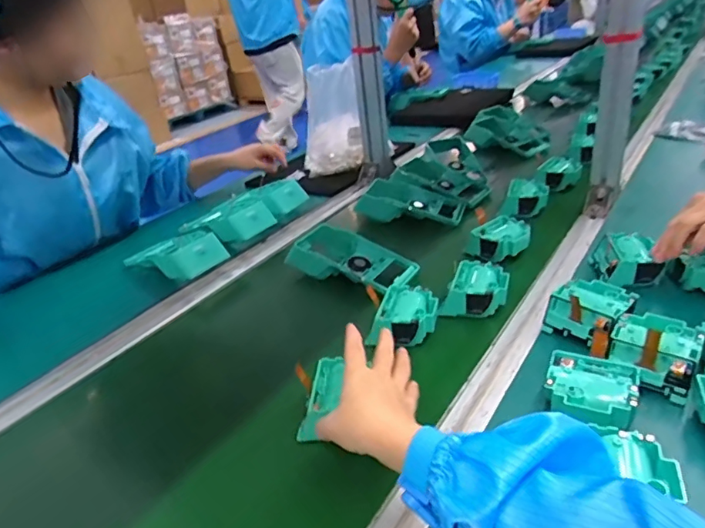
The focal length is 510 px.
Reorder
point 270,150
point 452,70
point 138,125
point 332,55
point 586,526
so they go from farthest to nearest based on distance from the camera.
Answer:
1. point 452,70
2. point 332,55
3. point 270,150
4. point 138,125
5. point 586,526

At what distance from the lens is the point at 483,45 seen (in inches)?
95.79

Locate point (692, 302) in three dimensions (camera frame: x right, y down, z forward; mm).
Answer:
(406, 46, 603)

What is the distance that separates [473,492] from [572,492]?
0.174ft

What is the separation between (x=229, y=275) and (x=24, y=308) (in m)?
0.36

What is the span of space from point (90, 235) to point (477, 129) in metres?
0.85

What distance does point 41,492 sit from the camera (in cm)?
77.6

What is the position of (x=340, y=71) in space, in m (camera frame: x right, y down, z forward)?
(-0.023, -0.391, 1.041)

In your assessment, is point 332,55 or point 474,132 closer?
point 474,132

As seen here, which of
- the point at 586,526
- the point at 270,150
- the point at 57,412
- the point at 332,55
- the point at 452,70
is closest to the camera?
the point at 586,526

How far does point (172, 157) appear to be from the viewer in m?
1.10

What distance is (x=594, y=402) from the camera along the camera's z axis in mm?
428

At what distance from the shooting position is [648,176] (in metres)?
1.09

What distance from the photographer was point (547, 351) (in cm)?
56.1

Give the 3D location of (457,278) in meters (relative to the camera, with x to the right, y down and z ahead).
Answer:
(0.133, 0.018, 0.643)

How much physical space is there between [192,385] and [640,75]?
1.54 meters

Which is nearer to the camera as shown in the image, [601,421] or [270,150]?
[601,421]

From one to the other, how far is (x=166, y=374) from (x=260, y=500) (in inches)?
9.91

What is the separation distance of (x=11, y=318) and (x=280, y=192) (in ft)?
1.58

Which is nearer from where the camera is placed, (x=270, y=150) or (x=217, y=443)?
(x=217, y=443)

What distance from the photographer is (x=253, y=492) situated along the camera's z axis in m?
0.83

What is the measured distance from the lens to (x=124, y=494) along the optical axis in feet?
2.62

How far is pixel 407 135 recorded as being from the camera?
1374mm
